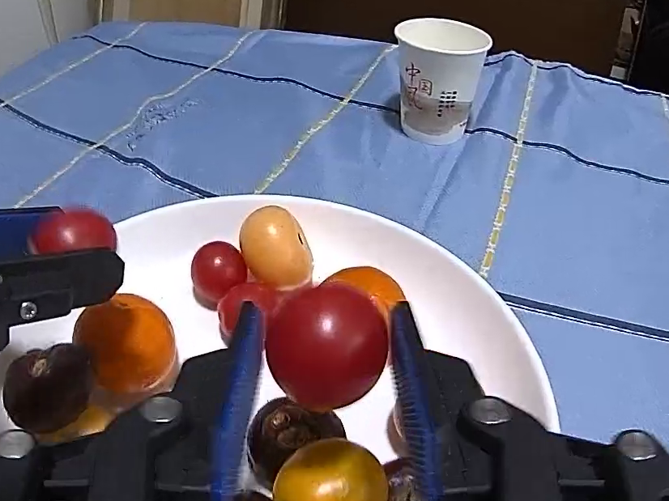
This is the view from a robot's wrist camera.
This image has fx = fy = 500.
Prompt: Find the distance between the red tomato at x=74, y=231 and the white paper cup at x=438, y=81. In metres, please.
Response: Approximately 0.275 metres

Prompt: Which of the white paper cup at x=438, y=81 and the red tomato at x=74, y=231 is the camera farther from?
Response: The white paper cup

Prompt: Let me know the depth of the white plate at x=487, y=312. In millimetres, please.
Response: Approximately 217 millimetres

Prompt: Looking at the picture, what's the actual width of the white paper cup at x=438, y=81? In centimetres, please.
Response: Approximately 6.0 centimetres

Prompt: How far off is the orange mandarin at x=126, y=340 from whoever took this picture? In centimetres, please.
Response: Approximately 18.7 centimetres

